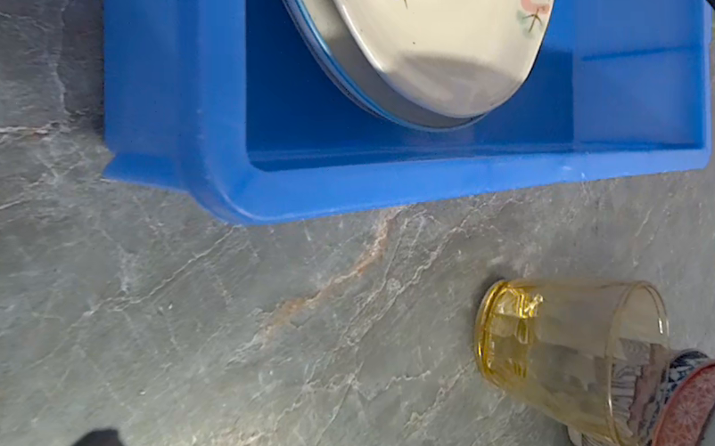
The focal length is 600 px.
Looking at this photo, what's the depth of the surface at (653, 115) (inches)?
15.3 in
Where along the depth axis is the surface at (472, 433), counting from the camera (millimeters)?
381 mm
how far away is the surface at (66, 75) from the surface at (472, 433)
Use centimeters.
29.1 cm
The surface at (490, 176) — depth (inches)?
8.4 in
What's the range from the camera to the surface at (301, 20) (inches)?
8.4 in
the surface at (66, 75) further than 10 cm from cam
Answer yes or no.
yes
